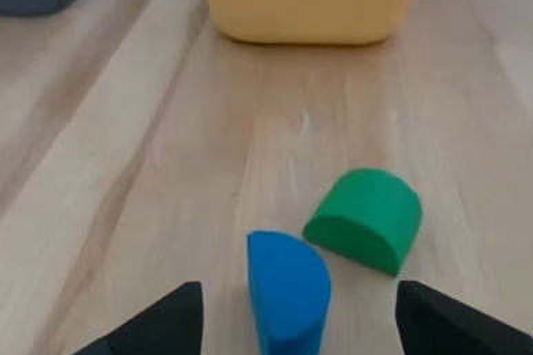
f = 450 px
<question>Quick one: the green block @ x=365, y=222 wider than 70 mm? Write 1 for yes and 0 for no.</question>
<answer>0</answer>
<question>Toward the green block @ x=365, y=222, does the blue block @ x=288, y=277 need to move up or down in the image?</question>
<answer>up</answer>
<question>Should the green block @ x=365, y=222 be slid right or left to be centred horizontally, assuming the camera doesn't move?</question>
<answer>left</answer>
